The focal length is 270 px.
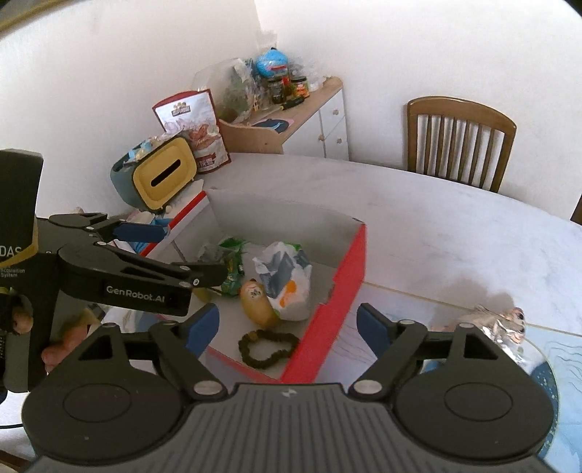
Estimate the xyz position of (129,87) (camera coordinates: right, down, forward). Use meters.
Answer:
(-0.444, -0.432, 0.571)

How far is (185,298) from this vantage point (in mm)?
139

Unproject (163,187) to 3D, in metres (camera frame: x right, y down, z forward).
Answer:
(-0.296, -0.130, 0.584)

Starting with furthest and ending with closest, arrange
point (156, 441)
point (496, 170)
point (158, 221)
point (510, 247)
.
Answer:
point (496, 170) > point (158, 221) > point (510, 247) > point (156, 441)

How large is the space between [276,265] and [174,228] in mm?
172

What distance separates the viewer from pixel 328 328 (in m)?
0.288

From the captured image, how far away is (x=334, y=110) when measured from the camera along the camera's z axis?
981 mm

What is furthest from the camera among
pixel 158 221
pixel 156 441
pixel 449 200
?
pixel 158 221

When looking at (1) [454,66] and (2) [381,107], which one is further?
(2) [381,107]

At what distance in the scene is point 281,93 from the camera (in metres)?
0.917

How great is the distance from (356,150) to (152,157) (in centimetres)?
99.0

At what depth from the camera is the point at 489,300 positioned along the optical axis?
12.24 inches

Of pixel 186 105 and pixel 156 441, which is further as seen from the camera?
pixel 186 105

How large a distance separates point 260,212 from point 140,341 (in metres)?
0.342

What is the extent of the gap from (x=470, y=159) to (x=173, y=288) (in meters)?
1.171

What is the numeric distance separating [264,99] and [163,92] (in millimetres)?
387

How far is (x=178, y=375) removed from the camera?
2.35 inches

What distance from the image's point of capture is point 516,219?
390 millimetres

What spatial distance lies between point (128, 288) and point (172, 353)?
7.0 centimetres

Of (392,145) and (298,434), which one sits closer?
(298,434)

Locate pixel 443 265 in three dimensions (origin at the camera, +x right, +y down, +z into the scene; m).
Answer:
(0.239, 0.034, 0.372)

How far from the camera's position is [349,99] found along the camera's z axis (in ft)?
3.518

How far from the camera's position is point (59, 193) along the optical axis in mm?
483
